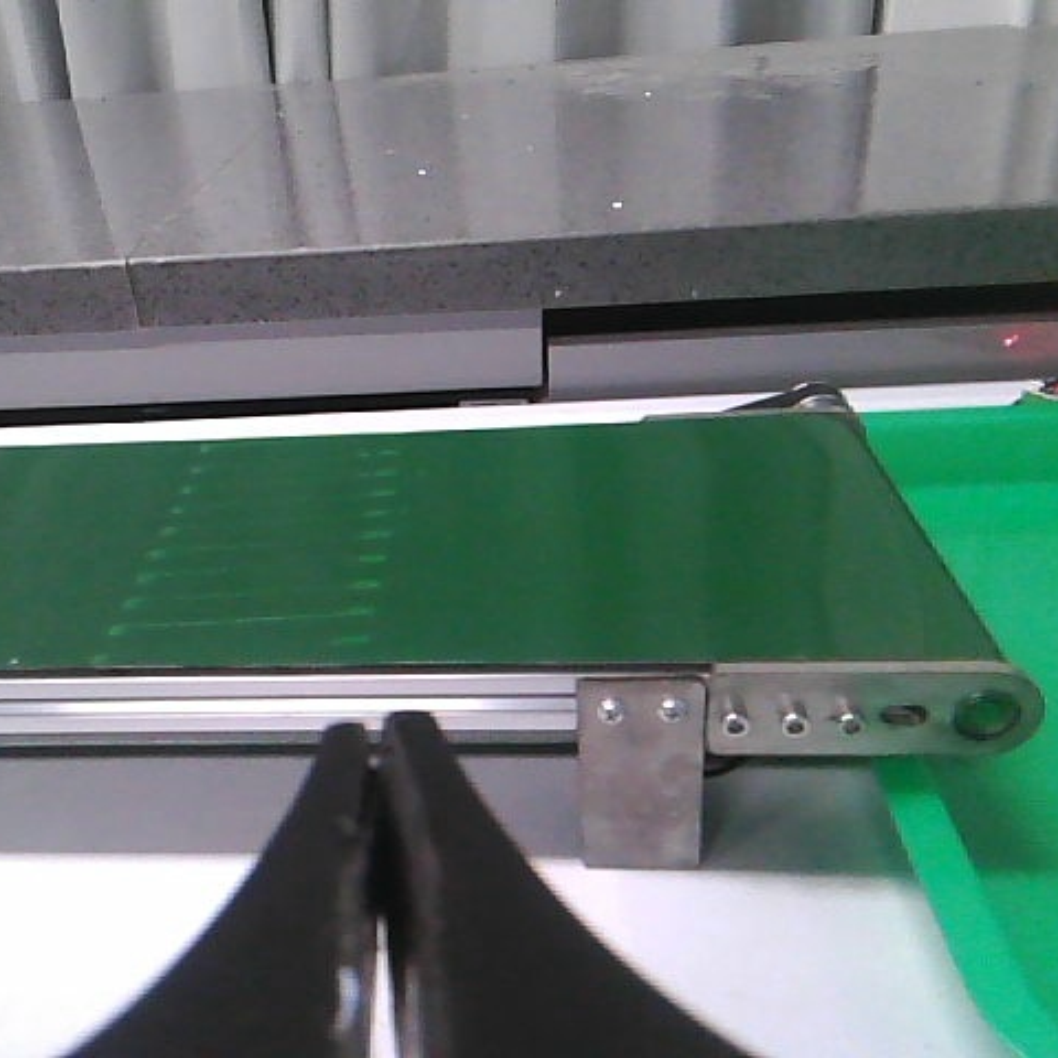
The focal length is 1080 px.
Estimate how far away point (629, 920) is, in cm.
29.9
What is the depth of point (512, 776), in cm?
34.9
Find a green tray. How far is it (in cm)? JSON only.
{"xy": [986, 474], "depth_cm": 46.5}
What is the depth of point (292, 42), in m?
1.120
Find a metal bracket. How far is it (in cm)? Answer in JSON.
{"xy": [638, 721], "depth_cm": 28.8}
